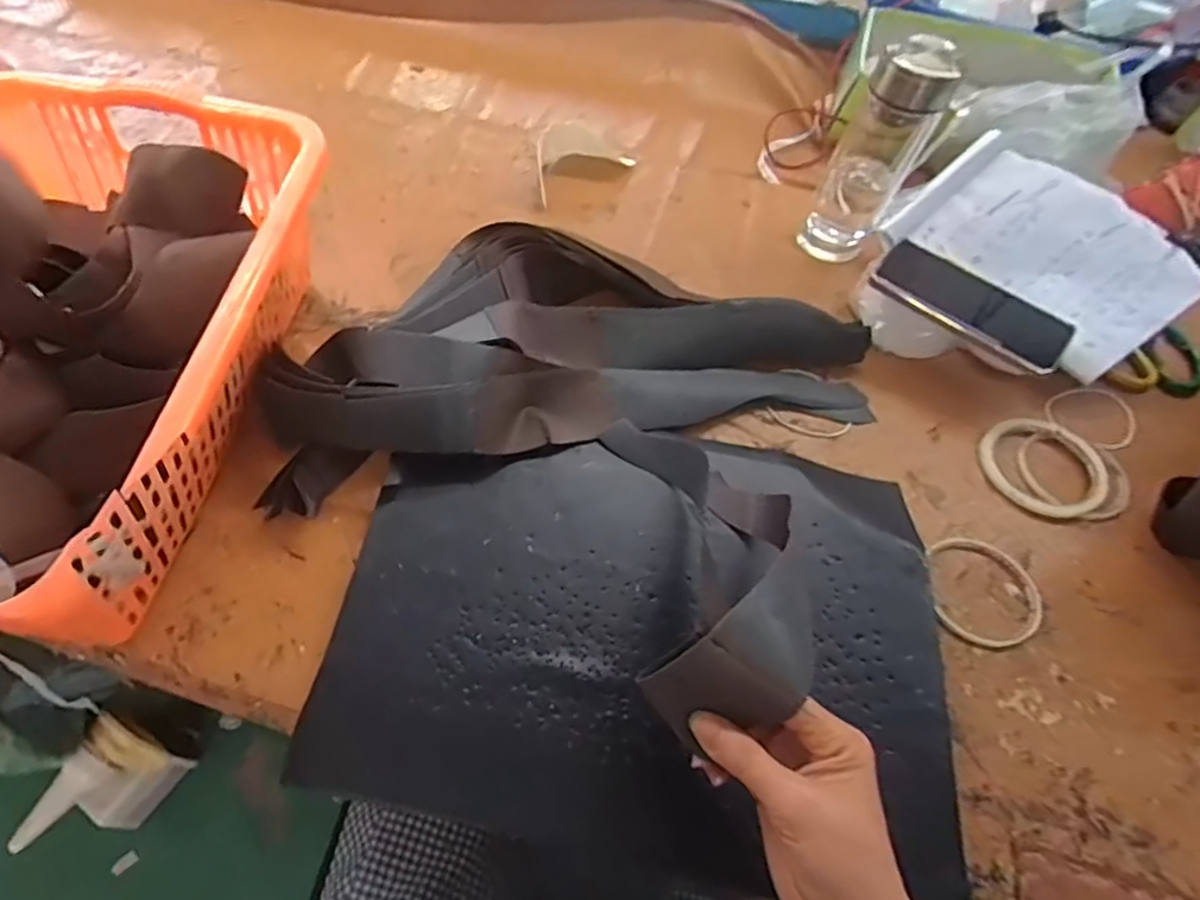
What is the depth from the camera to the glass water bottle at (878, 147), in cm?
65.2
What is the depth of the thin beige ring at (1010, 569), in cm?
51.2
